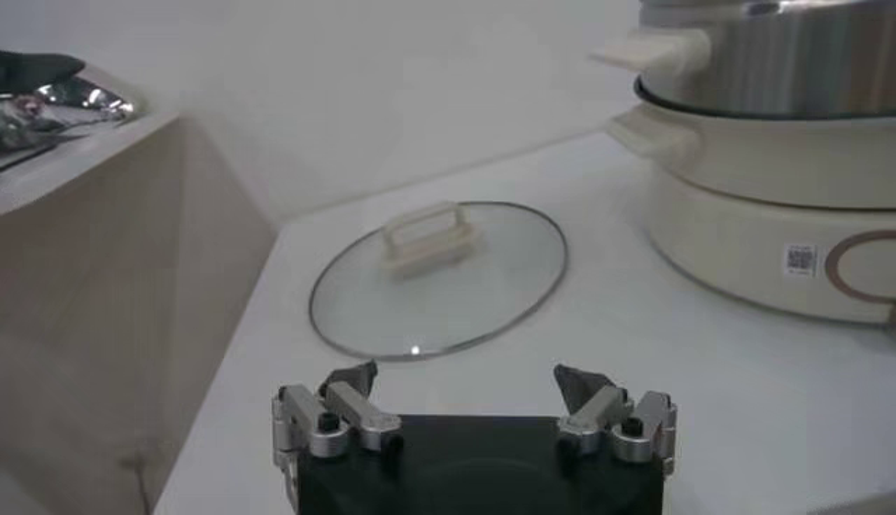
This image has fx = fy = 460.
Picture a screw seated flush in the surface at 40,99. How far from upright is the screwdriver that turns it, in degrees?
87 degrees
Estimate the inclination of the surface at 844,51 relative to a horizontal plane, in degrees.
89 degrees
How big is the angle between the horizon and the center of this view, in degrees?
31 degrees
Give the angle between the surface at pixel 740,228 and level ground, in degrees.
88 degrees
